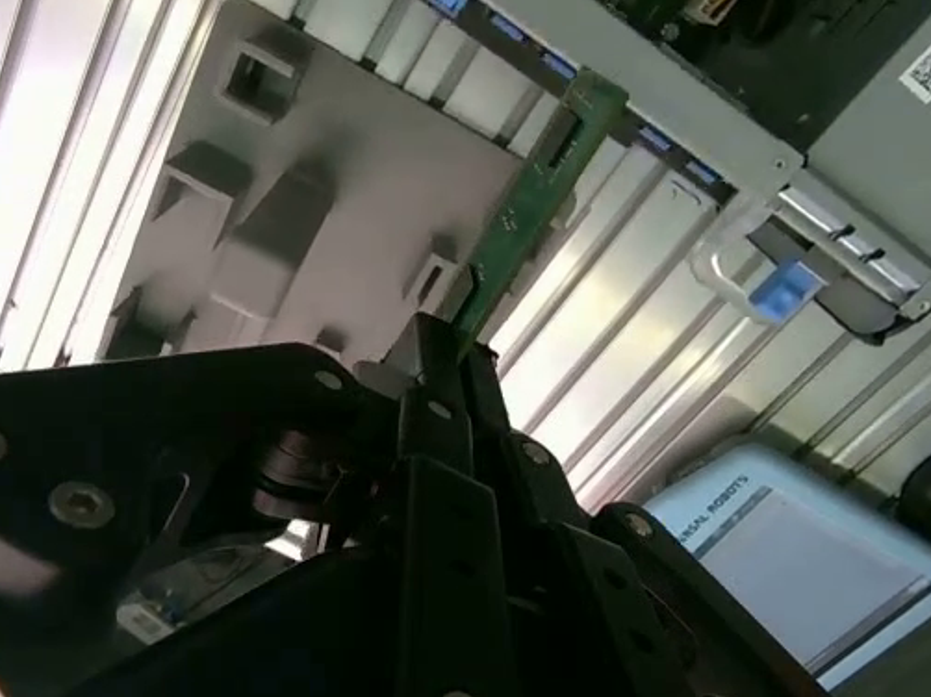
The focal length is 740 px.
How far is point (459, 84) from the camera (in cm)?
37.4
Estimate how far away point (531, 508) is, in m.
0.12
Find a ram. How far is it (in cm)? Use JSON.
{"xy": [538, 190], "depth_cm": 16.3}
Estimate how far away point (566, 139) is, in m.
0.16
